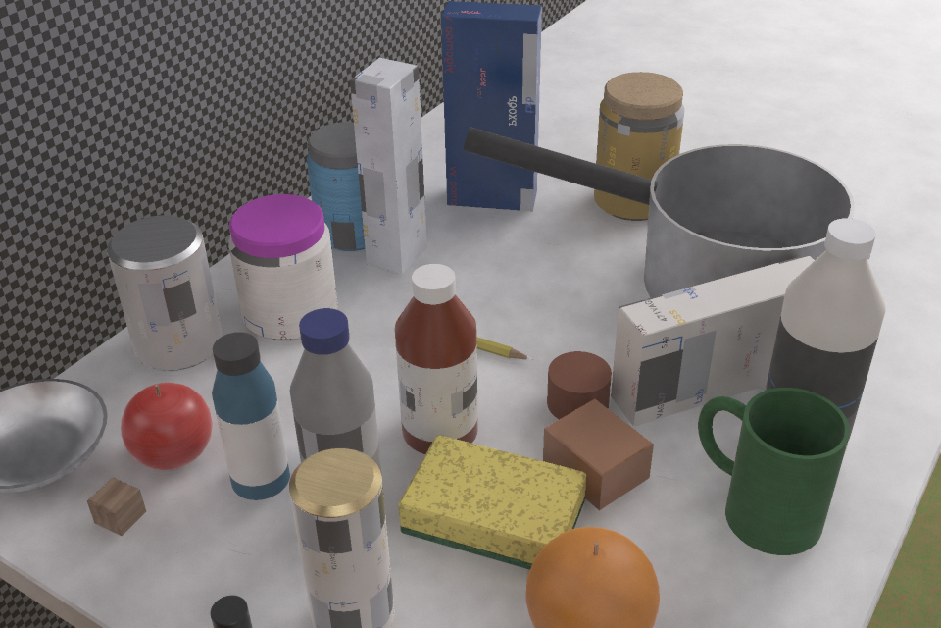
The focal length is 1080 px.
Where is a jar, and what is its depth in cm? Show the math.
Position in the image: (281, 263)
Edge pixels: (271, 196), (295, 339)
Span in the image = sqrt((295 - 271)^2 + (339 - 196)^2) = 145 px
True span ≈ 12.2 cm
Distance from the camera = focal length * true span / span in the image = 1080 * 12.2 / 145 = 90.9 cm
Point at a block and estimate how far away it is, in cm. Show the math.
Position in the image: (117, 506)
Edge pixels: (98, 524), (134, 487)
Span in the image = sqrt((134 - 98)^2 + (524 - 487)^2) = 52 px
True span ≈ 3.7 cm
Distance from the camera = focal length * true span / span in the image = 1080 * 3.7 / 52 = 76.8 cm
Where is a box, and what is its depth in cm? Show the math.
Position in the image: (490, 98)
Edge pixels: (444, 104), (538, 107)
Span in the image = sqrt((538 - 444)^2 + (107 - 104)^2) = 94 px
True span ≈ 8.9 cm
Distance from the camera = focal length * true span / span in the image = 1080 * 8.9 / 94 = 102.3 cm
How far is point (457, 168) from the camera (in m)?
1.061
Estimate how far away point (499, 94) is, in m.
1.005
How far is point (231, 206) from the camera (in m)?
1.180
